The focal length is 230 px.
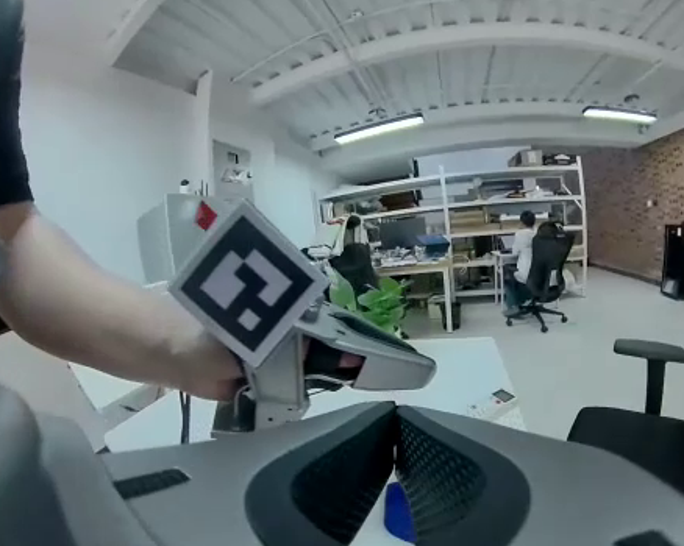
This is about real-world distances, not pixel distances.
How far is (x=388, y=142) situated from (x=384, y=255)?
194.2 cm

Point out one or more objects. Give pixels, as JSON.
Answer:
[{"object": "cloth", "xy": [399, 512]}]

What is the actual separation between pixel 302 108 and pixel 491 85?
2.358 meters

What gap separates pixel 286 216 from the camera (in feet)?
10.024

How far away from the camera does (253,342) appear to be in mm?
118

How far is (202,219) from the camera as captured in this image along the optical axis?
1485mm

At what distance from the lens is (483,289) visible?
9.481ft

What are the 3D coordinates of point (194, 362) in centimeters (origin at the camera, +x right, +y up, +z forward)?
(-9.2, -5.2, 13.3)

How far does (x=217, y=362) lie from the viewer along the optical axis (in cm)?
13.6

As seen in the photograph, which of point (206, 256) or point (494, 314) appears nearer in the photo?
point (206, 256)

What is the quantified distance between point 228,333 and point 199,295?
2.4cm

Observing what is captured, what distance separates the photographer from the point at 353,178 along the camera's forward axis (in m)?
4.861

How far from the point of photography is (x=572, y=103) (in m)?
1.886

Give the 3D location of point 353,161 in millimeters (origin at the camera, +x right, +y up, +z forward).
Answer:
(142, 1855, 3771)

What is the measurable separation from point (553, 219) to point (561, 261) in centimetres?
125.6

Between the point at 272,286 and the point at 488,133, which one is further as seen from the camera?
the point at 488,133

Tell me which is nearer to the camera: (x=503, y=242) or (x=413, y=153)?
(x=503, y=242)

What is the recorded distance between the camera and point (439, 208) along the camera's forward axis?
2933 millimetres
